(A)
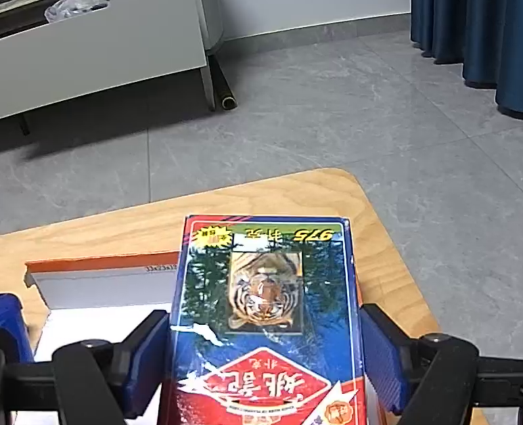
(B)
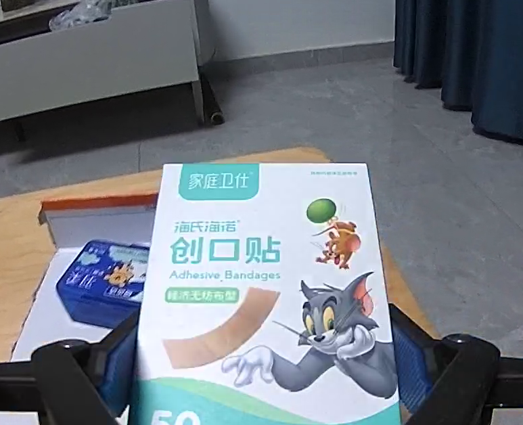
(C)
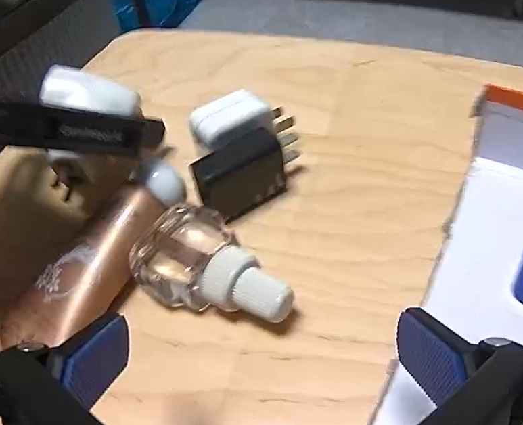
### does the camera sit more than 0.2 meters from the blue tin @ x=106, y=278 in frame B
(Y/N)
Y

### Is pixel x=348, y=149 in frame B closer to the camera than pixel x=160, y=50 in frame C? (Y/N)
N

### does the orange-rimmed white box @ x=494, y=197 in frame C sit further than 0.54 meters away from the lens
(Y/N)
N

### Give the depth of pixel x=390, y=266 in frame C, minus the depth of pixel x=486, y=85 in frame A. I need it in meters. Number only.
-1.13

